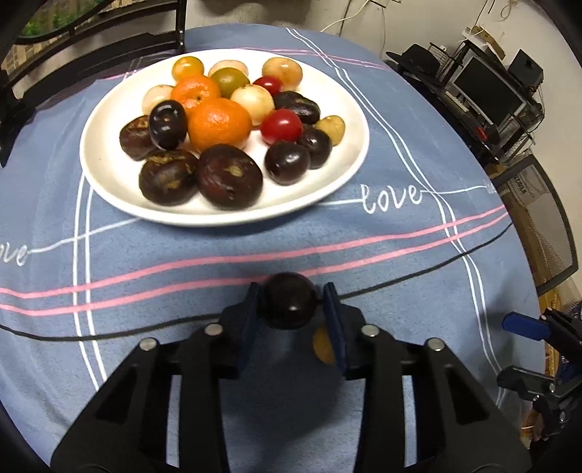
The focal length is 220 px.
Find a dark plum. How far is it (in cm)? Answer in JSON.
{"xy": [290, 301], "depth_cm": 11.0}
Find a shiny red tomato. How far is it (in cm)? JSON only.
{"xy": [282, 126], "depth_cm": 15.4}
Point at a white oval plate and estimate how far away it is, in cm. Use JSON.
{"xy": [349, 160], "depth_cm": 15.5}
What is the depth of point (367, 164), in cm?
19.1
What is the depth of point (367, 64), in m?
0.313
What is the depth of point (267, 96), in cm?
15.7
